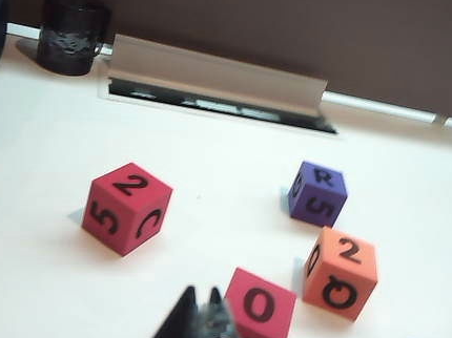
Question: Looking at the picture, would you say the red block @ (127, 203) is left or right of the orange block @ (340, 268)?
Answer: left

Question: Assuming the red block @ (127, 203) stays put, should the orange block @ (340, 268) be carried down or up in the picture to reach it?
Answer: up

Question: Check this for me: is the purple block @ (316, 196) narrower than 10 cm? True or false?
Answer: True

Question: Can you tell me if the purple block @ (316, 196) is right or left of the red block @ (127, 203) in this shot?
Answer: right

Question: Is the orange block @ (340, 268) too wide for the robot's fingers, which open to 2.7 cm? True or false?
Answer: True

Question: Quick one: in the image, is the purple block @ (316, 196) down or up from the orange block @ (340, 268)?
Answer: up

